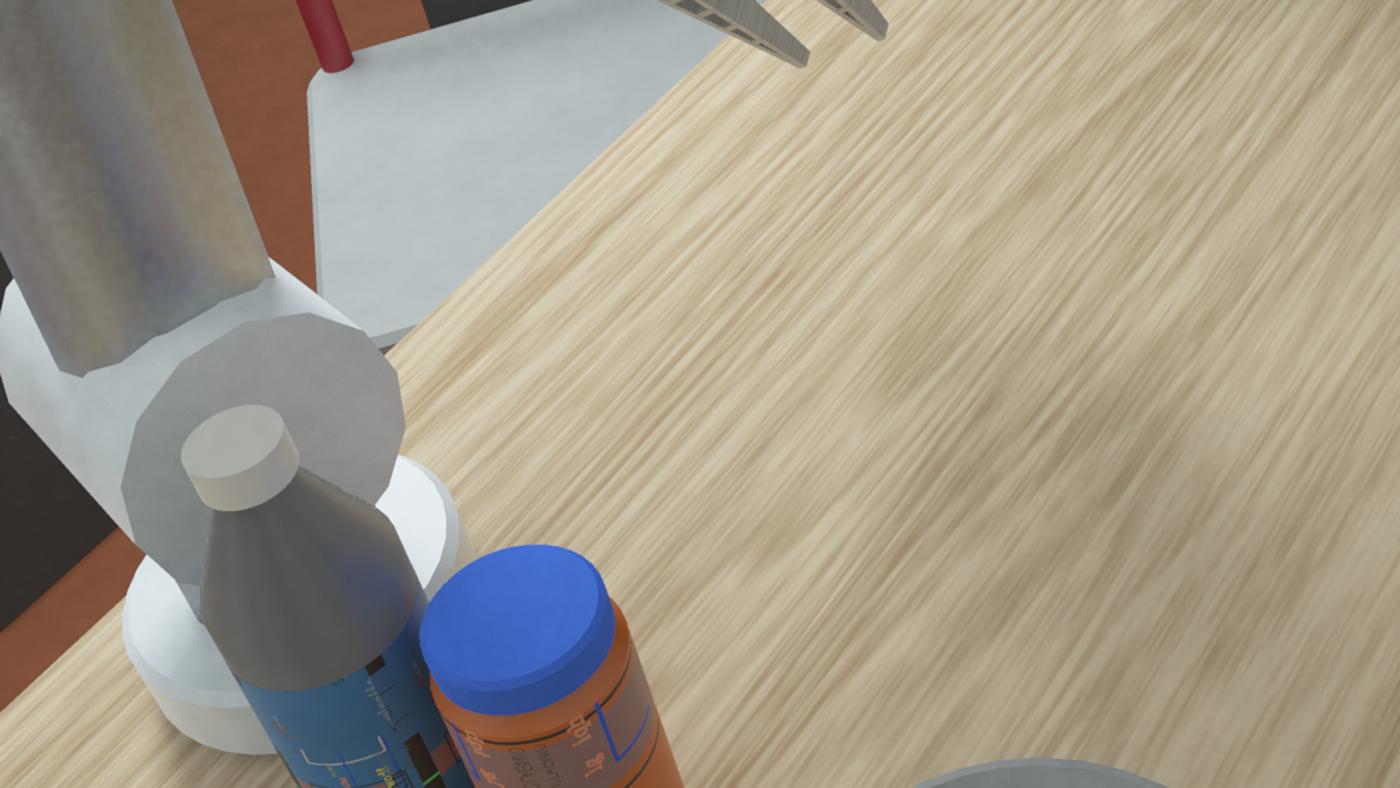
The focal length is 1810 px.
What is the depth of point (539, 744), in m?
0.52
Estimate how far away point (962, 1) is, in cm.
95.8
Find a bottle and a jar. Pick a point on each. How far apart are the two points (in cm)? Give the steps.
Bottle: at (315, 613), depth: about 52.1 cm
Jar: at (542, 676), depth: about 50.8 cm
Difference in the image plane: about 6.8 cm
Depth difference = 52.1 - 50.8 = 1.3 cm
Straight-line distance = sqrt(difference in the image plane^2 + depth difference^2) = sqrt(6.8^2 + 1.3^2) = 6.9 cm
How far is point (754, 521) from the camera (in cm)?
70.0
